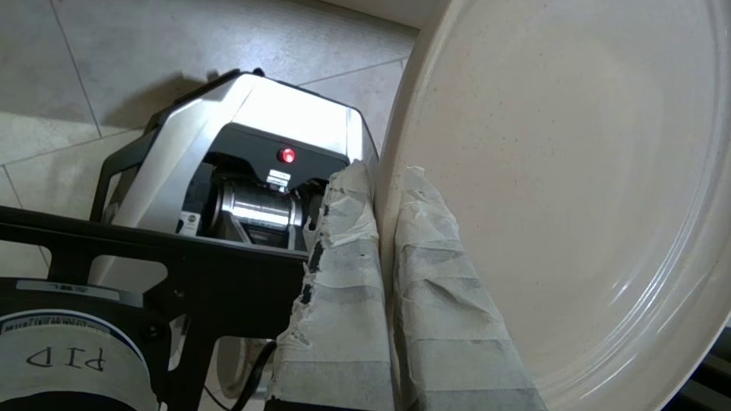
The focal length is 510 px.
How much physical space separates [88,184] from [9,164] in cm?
13.8

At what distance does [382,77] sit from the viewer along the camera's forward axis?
48.29 inches

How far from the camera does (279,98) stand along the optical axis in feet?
2.911

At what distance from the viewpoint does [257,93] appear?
0.866m

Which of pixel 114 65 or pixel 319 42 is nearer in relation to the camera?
pixel 114 65

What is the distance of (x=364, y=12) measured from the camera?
3.629 ft

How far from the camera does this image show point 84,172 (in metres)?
0.981

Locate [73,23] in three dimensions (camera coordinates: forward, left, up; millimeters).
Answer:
(921, 542, 339)

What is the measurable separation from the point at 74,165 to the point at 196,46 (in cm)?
33.9

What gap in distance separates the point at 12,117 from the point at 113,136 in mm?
175

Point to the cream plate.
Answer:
(619, 160)

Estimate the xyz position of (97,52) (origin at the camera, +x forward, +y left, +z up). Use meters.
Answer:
(0.949, 0.512, 0.292)

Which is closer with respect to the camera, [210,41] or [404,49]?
[210,41]

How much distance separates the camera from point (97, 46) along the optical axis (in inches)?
37.27

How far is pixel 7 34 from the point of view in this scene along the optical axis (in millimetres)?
877

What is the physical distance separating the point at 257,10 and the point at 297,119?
332mm

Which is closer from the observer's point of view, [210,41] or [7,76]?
[7,76]

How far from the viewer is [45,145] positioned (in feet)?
3.088
